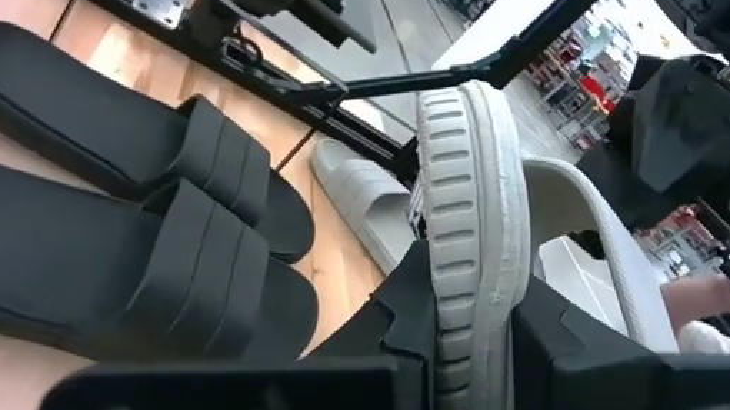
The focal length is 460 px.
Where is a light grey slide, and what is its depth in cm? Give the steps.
Pixel: (369, 197)
Opposite edges: (341, 217), (393, 178)
Span in the image = √((393 − 341)² + (217 − 178)²) = 65 px
Real span ≈ 8.9 cm
Depth = focal length × real span ÷ span in the image = 460 × 8.9 ÷ 65 = 63.0 cm
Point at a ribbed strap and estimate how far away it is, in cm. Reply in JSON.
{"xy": [195, 306], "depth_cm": 25.8}
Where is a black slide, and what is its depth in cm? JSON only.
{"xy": [130, 143], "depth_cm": 34.1}
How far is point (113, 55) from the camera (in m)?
0.497
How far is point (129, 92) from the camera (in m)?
0.375
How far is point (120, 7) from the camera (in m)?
0.535
